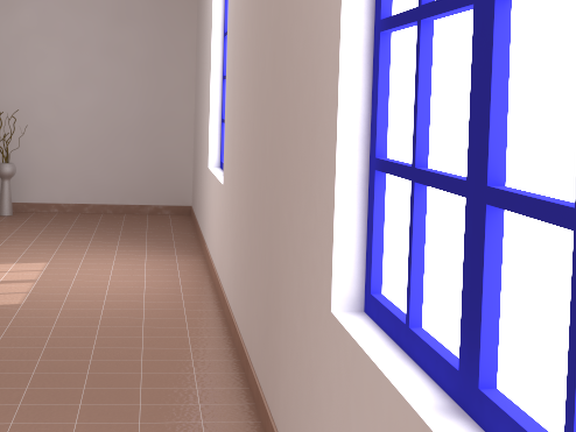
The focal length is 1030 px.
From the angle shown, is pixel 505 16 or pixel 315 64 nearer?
pixel 505 16

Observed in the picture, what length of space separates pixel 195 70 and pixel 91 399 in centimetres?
723

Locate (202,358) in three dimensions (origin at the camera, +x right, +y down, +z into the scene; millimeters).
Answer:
(-411, 680, 4999)

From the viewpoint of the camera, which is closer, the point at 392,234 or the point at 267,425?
the point at 392,234

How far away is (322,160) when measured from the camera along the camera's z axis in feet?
9.14

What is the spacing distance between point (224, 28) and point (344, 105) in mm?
5701

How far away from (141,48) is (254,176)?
677cm

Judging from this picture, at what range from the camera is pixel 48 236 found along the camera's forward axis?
9109 mm

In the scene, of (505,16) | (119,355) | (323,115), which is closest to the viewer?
(505,16)

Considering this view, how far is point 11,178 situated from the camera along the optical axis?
34.9ft

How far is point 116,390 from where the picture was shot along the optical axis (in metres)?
4.40

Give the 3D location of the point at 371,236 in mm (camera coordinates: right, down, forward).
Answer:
(206, 51, 2569)

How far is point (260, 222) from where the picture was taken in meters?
4.30

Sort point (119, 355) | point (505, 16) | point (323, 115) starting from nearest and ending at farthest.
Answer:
point (505, 16) < point (323, 115) < point (119, 355)

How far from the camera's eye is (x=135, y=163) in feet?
36.5

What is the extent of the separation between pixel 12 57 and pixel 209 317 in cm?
592

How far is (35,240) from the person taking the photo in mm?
8863

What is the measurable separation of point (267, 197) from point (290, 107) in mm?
699

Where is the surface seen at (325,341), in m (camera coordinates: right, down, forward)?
(0.10, 0.32, 2.69)

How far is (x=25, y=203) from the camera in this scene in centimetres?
1101

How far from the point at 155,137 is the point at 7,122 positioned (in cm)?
157

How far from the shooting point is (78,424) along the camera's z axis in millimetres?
3932
